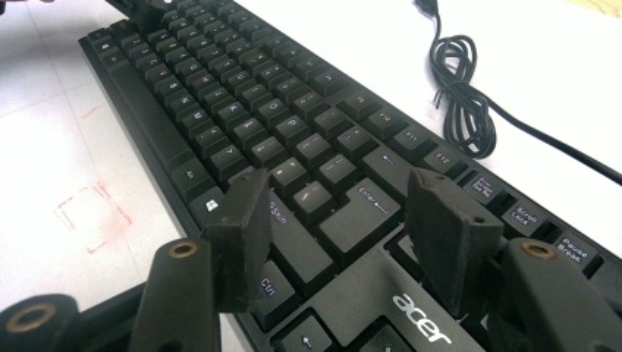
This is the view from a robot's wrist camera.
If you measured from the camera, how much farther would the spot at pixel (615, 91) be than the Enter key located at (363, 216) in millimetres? ~71 millimetres
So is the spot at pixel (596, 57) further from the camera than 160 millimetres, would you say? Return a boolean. true
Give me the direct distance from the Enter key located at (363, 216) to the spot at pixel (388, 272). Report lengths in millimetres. ~25 millimetres
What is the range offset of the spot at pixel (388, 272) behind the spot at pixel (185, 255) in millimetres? ~59 millimetres
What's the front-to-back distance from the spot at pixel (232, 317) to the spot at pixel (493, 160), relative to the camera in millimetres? ~44 millimetres
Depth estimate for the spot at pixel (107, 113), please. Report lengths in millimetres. ~223 millimetres
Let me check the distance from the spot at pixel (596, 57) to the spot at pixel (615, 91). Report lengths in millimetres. ~39 millimetres
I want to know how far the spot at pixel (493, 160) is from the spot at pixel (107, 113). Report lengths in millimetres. ~251 millimetres
